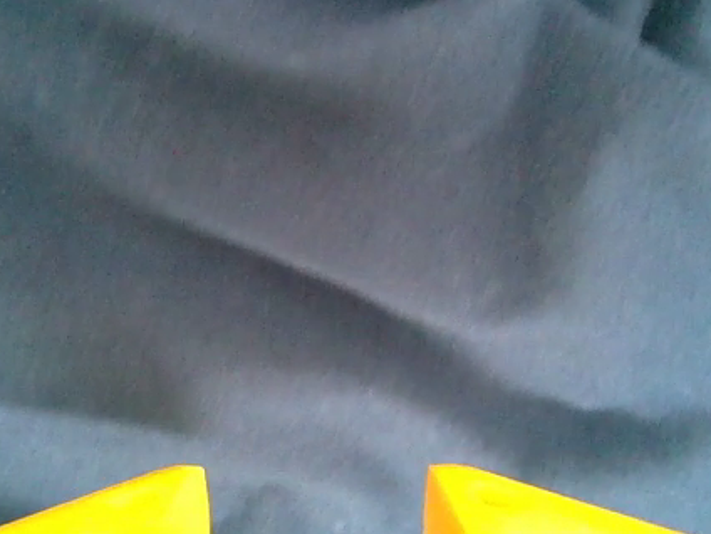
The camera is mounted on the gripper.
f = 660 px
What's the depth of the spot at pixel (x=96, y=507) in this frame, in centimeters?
7.5 cm
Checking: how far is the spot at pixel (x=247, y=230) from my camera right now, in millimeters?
121 mm
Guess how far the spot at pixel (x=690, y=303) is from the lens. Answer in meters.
0.154 m
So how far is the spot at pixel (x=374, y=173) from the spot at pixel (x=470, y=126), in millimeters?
20 mm
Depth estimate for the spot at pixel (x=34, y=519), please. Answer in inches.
2.8 in
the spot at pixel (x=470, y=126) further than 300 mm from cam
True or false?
False
